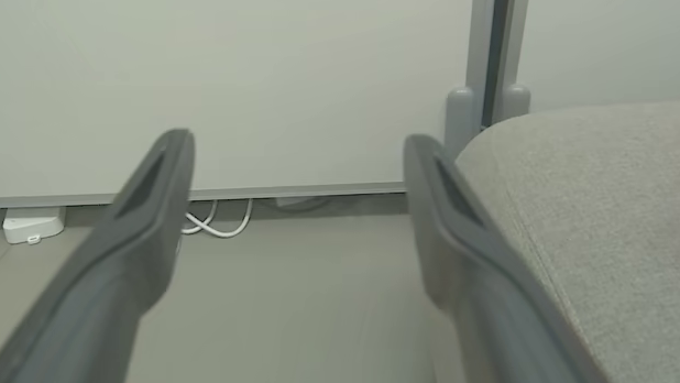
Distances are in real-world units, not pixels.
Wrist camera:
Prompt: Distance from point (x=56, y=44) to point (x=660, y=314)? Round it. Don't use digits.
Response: Seventy-seven centimetres.

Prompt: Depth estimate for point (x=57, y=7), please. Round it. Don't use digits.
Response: Seventy centimetres.

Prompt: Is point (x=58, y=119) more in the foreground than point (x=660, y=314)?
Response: No.

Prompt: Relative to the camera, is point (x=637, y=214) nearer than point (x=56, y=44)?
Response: Yes.

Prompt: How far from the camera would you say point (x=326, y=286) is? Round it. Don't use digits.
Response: Eighty-two centimetres.

